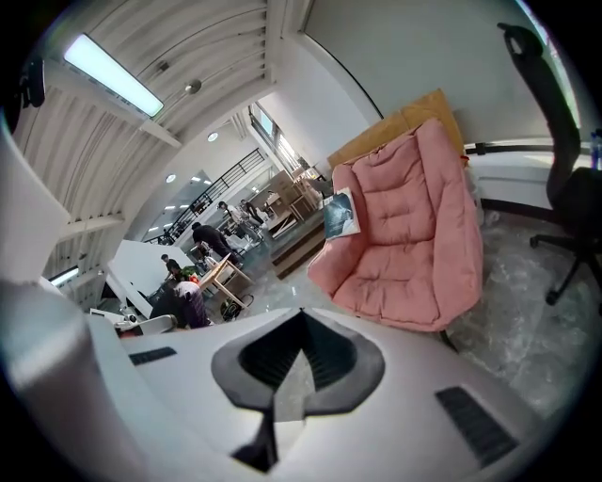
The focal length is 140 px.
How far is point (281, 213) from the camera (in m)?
3.626
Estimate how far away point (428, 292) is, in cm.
34.0
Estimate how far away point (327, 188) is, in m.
1.973
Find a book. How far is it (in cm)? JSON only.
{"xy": [340, 214], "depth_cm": 70.2}
